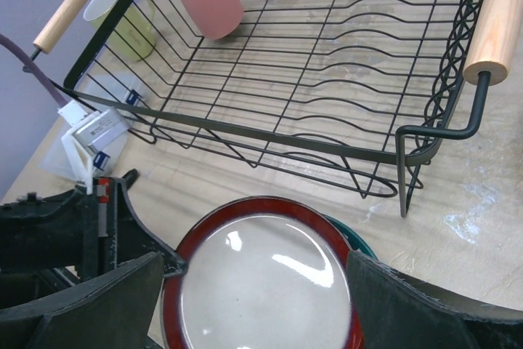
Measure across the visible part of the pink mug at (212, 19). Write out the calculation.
Real size ≈ 7.9 cm
Edge pixels: (192, 19), (241, 19)
Size in the image = 241 − 192 = 49 px
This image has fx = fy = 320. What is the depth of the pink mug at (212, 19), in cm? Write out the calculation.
Depth = focal length × real size ÷ size in the image = 320 × 7.9 ÷ 49 = 51.6 cm
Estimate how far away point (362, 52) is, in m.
0.42
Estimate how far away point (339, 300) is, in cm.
28.5
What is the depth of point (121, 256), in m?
0.29
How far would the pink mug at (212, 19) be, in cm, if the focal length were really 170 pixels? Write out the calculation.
Depth = focal length × real size ÷ size in the image = 170 × 7.9 ÷ 49 = 27.4 cm
